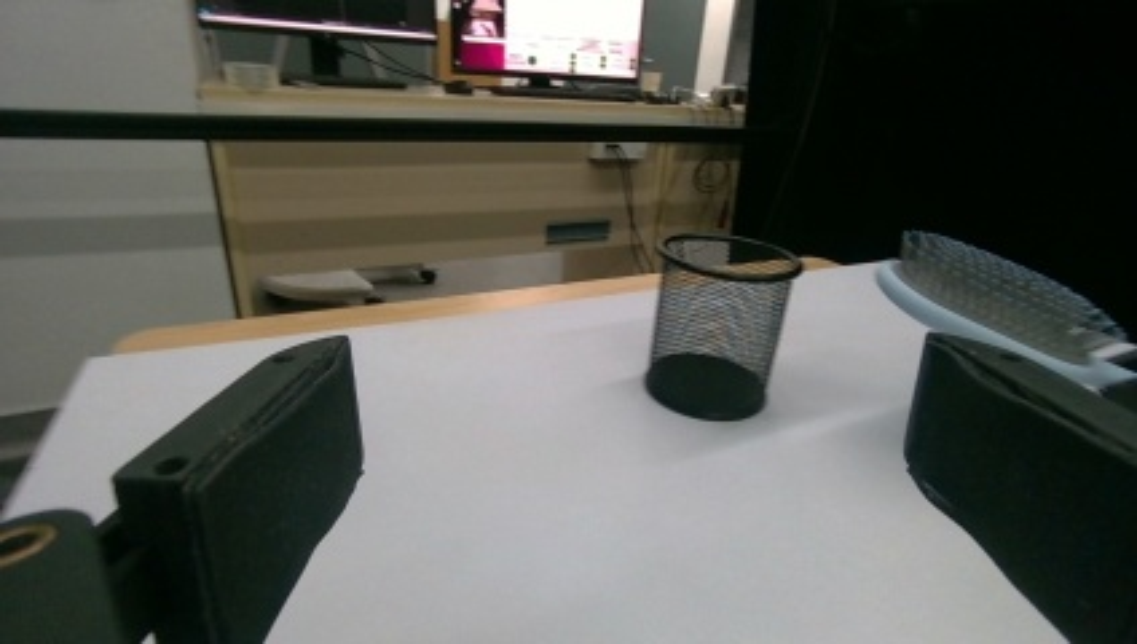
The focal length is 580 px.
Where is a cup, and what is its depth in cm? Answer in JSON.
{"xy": [728, 275], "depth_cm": 32.4}
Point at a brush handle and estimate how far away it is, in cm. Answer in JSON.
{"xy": [1100, 374], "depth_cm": 30.6}
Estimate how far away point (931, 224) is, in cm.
142.7
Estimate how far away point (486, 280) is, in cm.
232.3
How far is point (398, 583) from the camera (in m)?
0.235
